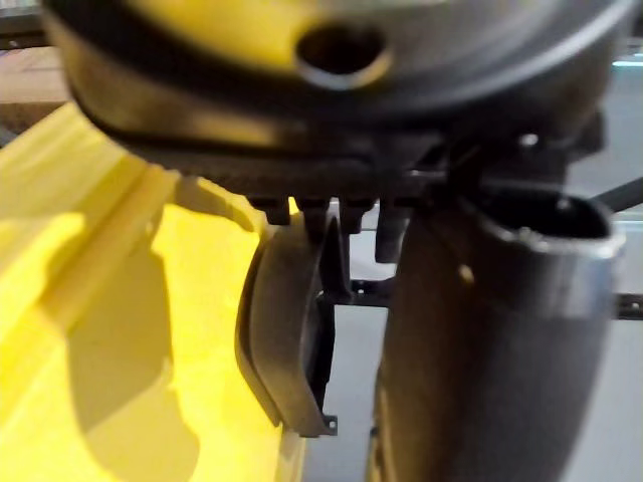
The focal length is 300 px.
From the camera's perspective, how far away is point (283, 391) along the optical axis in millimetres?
193

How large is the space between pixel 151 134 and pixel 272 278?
0.432 feet

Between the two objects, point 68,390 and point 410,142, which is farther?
point 68,390

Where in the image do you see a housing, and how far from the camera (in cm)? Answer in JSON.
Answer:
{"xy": [286, 336], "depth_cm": 17.3}

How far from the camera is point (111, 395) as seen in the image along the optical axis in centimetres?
8.9

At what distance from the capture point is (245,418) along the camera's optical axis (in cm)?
18.8

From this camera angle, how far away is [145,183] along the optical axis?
0.326 feet

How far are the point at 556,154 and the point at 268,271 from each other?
15.1 centimetres

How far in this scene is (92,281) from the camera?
0.080 metres

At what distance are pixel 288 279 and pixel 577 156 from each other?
14.4 cm

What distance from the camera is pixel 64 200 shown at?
78 mm

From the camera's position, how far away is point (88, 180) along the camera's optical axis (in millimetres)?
84

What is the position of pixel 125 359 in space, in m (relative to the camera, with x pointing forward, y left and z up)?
(0.093, 0.064, -0.032)

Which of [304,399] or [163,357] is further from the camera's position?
[304,399]

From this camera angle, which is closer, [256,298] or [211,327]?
[211,327]

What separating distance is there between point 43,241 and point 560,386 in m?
0.110

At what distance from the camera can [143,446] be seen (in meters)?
0.104

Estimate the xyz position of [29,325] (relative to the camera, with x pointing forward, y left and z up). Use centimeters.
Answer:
(6.6, 6.7, -1.5)
